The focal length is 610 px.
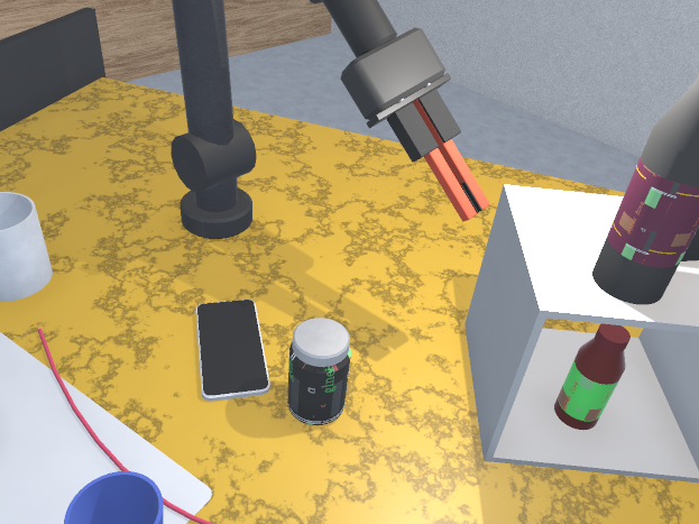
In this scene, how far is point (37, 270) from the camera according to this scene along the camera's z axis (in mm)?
759

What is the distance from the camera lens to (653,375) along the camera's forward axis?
0.739 meters

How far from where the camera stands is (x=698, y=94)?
1.421ft

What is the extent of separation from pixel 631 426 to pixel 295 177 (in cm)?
63.7

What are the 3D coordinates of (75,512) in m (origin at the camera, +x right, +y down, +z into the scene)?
(-0.198, 0.181, 0.441)

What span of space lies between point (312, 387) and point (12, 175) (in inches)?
26.75

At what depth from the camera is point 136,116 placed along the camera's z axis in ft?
3.882

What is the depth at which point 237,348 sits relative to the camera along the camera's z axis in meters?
0.713

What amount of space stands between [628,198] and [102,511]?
47.9cm

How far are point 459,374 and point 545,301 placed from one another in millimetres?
235

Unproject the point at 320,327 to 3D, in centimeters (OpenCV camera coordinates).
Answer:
(-2.9, 6.5, 61.3)

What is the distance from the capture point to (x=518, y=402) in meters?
0.687

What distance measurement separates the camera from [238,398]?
2.182 feet

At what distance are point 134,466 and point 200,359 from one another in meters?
0.142

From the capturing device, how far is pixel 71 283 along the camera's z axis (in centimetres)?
78.9

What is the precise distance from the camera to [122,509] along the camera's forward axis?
48.1 cm

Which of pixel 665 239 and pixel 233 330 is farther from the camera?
pixel 233 330

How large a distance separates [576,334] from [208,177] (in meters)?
0.521

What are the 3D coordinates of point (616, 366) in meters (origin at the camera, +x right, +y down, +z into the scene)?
(0.264, 0.103, 0.610)
